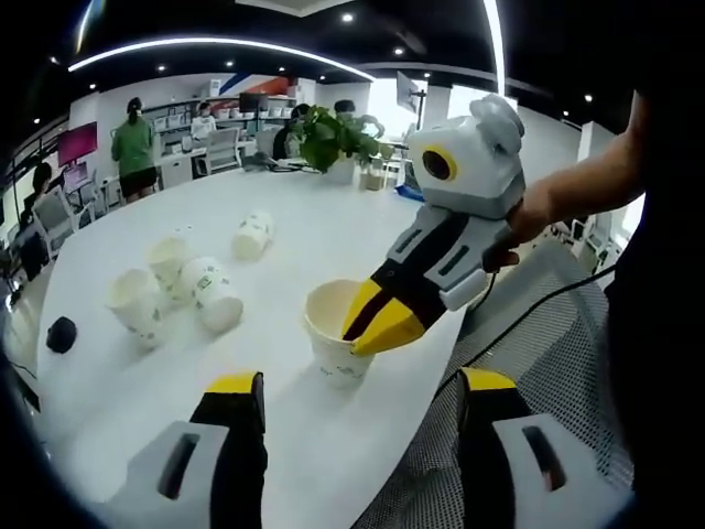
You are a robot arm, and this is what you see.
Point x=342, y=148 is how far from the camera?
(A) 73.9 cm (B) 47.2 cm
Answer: A
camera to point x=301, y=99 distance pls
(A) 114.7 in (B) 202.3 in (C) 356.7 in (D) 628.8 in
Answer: B
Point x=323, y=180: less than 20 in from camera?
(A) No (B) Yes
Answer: A
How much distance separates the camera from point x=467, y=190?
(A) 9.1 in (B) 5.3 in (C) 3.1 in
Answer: B
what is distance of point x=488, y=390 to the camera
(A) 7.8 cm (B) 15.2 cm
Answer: A
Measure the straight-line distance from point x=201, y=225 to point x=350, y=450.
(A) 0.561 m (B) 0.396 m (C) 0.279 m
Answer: A
